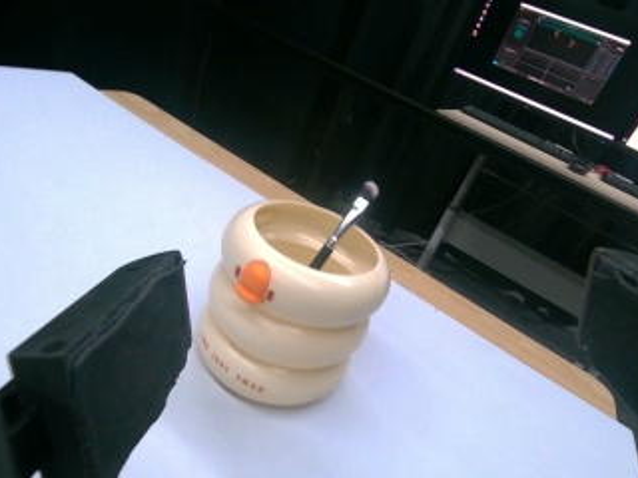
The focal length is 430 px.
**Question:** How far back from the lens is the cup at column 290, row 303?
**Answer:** Approx. 8.8 inches.

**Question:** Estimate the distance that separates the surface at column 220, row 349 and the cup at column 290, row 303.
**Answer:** Approx. 2.4 inches.

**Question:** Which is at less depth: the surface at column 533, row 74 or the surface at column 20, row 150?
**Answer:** The surface at column 20, row 150.

